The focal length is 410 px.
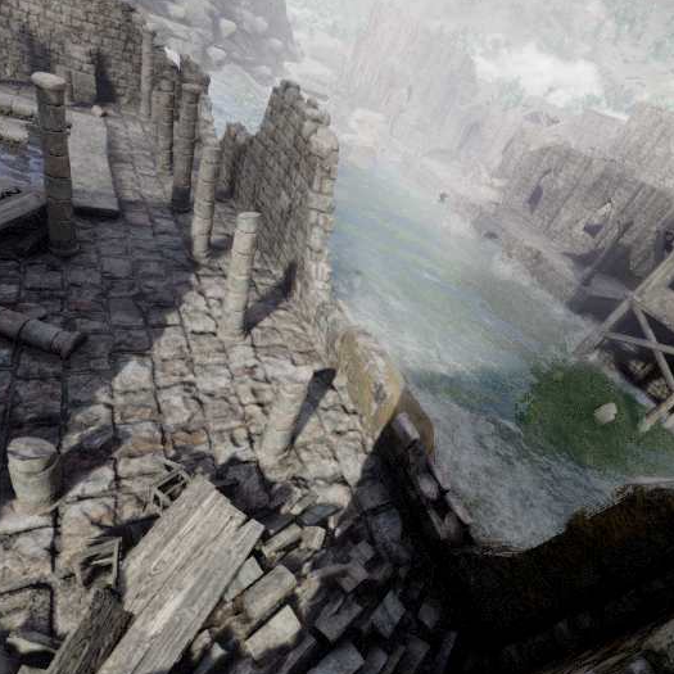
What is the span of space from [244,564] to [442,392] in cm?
1257

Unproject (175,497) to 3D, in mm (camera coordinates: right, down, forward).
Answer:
(-2800, 2789, 6946)

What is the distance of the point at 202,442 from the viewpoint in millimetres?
7973

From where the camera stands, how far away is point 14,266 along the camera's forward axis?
33.1 ft

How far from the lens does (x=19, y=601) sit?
5156 mm

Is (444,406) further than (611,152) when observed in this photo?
No

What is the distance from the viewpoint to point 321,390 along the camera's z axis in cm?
1015

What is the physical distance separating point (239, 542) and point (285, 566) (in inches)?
37.9

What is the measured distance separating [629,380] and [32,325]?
26500 mm

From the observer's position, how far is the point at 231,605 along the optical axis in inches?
223

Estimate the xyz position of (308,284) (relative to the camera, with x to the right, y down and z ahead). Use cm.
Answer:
(-83, -150, 1211)

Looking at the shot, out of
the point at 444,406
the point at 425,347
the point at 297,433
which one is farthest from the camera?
the point at 425,347

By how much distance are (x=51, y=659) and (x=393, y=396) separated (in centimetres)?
676

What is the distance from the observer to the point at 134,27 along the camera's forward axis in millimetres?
21547

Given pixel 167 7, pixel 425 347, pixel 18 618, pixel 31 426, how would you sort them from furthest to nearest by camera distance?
1. pixel 167 7
2. pixel 425 347
3. pixel 31 426
4. pixel 18 618

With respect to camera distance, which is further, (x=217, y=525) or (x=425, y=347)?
(x=425, y=347)

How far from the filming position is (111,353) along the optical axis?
898 centimetres

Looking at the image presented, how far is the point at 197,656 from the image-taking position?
514 centimetres

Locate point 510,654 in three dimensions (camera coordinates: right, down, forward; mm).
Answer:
(2503, 4589, 5654)

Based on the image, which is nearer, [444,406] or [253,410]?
[253,410]

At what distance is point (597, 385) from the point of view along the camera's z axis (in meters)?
22.2

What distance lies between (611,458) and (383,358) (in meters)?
14.1

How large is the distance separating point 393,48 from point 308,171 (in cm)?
6873
